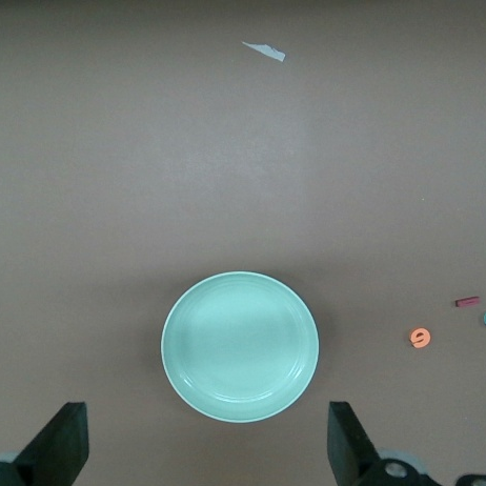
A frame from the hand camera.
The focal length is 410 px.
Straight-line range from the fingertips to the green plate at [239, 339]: thirty-seven centimetres.
